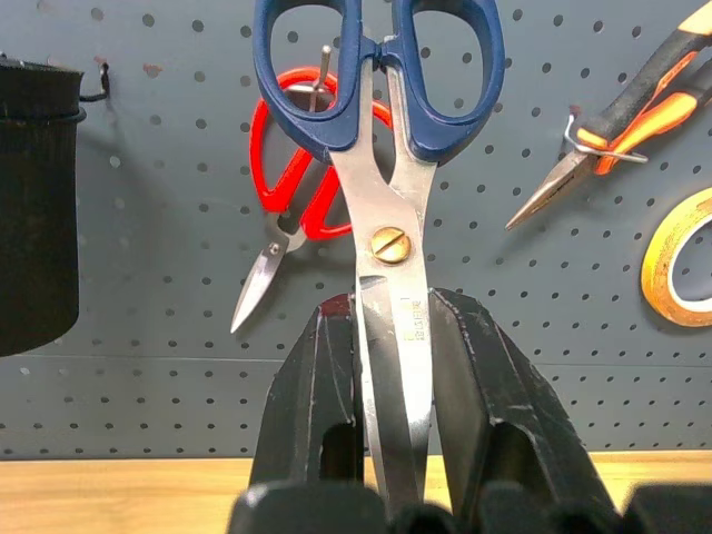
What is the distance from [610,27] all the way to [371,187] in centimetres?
22.2

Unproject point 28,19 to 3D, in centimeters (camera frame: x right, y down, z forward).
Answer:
(-15.9, -12.2, 21.0)

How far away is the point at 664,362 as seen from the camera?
1.135 ft

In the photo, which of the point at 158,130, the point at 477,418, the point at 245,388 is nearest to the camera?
the point at 477,418

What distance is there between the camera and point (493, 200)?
27.3 centimetres

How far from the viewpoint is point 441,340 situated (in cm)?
9.2

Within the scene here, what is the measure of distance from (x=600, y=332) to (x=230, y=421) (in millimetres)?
283

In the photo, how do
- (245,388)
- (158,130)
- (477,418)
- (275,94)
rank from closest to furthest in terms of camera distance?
(477,418), (275,94), (158,130), (245,388)

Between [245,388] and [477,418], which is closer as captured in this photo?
[477,418]

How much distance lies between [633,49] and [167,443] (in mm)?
402

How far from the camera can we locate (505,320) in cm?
31.2

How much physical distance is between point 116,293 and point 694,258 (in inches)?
15.43

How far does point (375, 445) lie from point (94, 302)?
249 millimetres

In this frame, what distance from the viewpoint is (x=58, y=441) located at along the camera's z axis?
1.042ft

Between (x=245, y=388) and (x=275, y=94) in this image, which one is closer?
(x=275, y=94)

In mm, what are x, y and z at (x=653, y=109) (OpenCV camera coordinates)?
(169, -92, 247)

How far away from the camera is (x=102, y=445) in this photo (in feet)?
1.058

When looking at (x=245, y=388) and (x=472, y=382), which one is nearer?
(x=472, y=382)

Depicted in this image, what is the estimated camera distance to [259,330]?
0.292 m

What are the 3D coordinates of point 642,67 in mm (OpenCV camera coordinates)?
(150, -106, 227)

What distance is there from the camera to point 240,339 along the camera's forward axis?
29.4 cm

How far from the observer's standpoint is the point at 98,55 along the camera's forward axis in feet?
0.719

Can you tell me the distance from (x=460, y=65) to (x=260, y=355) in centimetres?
21.9
